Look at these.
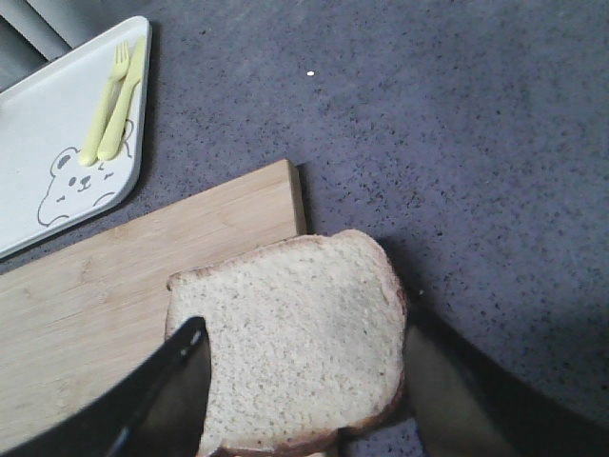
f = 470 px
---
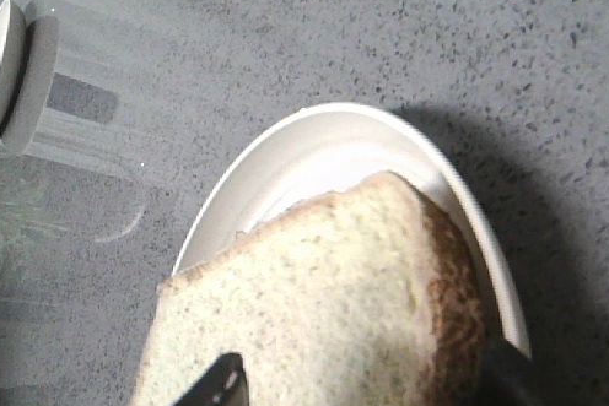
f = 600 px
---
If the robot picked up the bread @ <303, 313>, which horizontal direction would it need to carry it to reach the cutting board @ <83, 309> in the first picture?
Left.
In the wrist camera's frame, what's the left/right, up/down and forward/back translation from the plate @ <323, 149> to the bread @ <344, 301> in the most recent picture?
Right 9 millimetres; down 46 millimetres; back 75 millimetres.
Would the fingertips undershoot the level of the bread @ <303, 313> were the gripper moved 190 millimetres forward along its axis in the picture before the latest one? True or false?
False.
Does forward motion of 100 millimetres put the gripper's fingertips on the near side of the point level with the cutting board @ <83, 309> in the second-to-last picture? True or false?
True.
